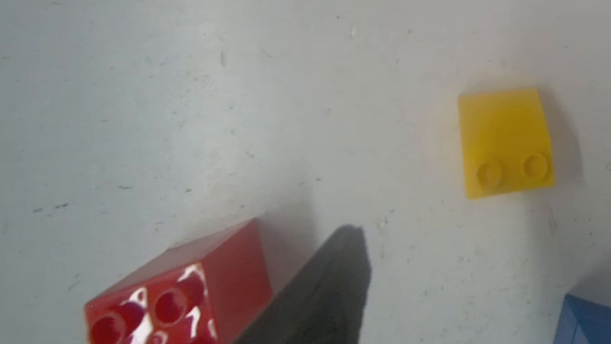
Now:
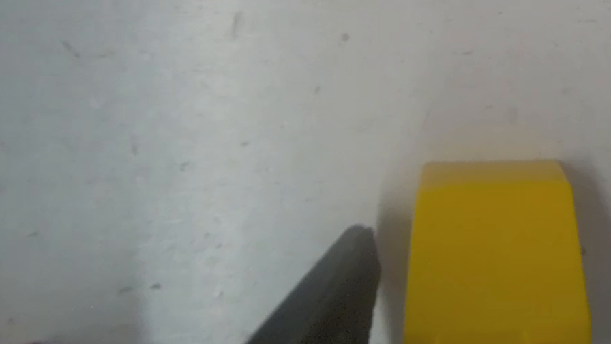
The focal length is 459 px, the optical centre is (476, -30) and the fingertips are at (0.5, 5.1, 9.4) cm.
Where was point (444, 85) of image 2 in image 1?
[464, 51]
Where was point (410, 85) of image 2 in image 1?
[446, 53]
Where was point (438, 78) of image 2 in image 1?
[461, 48]
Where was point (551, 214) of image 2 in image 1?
[527, 101]
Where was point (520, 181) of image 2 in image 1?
[510, 91]
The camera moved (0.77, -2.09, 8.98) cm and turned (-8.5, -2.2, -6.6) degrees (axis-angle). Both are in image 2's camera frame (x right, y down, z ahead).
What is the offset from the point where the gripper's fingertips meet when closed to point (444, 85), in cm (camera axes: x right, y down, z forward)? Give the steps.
Same point in image 1: (464, 51)
Lens distortion: small
Corrected for the turn = (464, 51) rotated by (8.5, 2.2, 6.6) degrees = (476, -19)
Parallax in y = -19 - 85 = -104 px
Pixels from centre = -19 - (-30) = 11 px
Depth = (focal length * move down - pixels from centre * move ahead) / parallax = (459 * (-2.09) - 11 * 8.98) / (-104) = (-959.31 - 98.78) / (-104) = -1058.09 / (-104) = 10.2 cm
Right of the camera: about -0.7 cm
Down from the camera: about 2.4 cm
Offset = (right, down, depth) - fingertips = (-0.7, 2.4, 10.2) - (0.5, 5.1, 9.4) = (-1.2, -2.7, 0.8) cm
If I closed now, would that point be between the fingertips? no
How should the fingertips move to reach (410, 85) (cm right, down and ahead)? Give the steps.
Same point in image 1: (446, 53)
Lens distortion: small
Corrected for the turn = (446, 53) rotated by (8.5, 2.2, 6.6) degrees = (459, -19)
Parallax in y = -19 - 85 = -104 px
Pixels from centre = -19 - (-30) = 11 px
Depth = (focal length * move down - pixels from centre * move ahead) / parallax = (459 * (-2.09) - 11 * 8.98) / (-104) = (-959.31 - 98.78) / (-104) = -1058.09 / (-104) = 10.2 cm
Right of the camera: about -1.5 cm
Down from the camera: about 2.4 cm
Offset = (right, down, depth) - fingertips = (-1.5, 2.4, 10.2) - (0.5, 5.1, 9.4) = (-2.0, -2.7, 0.8) cm
If I closed now, would that point be between the fingertips? no
